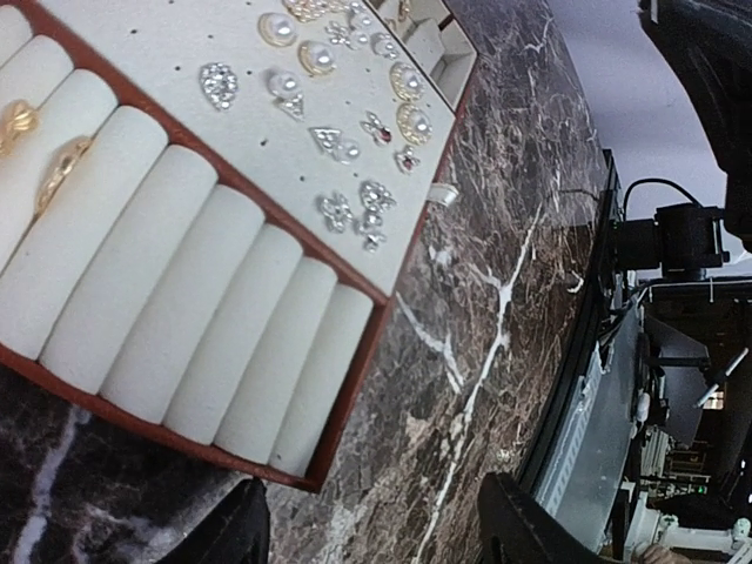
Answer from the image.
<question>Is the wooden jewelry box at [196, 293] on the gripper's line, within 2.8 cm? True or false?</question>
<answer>False</answer>
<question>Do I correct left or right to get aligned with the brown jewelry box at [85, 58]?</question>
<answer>Left</answer>
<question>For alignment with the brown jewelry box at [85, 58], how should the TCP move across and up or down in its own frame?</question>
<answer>6.4 cm to the left / 10.6 cm up</answer>
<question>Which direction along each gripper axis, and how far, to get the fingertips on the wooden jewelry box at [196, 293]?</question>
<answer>4.0 cm to the left / 5.1 cm up / 1.3 cm forward</answer>
